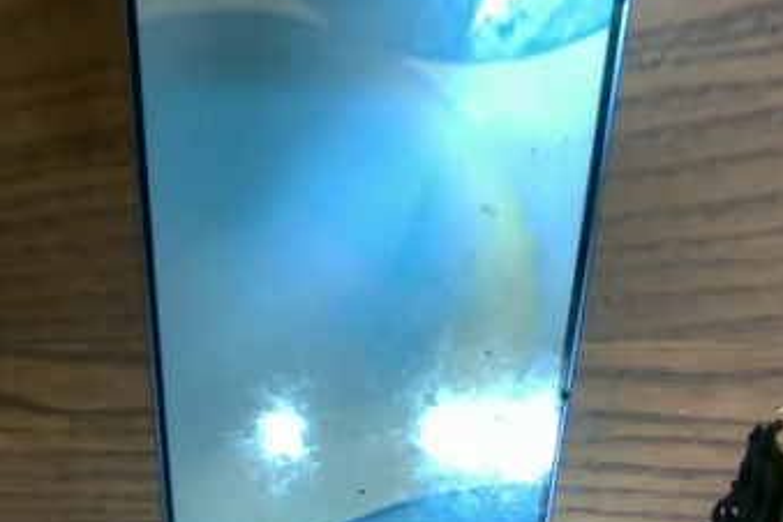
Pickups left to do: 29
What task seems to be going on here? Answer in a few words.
Approaching or handling a phone
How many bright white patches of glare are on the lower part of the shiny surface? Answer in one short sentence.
There are two bright white patches of glare.
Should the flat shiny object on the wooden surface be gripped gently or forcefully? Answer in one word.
Gently
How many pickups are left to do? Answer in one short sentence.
There are 29 pickups left to do.
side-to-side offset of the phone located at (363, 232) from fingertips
0.6 centimetres to the right, roughly.
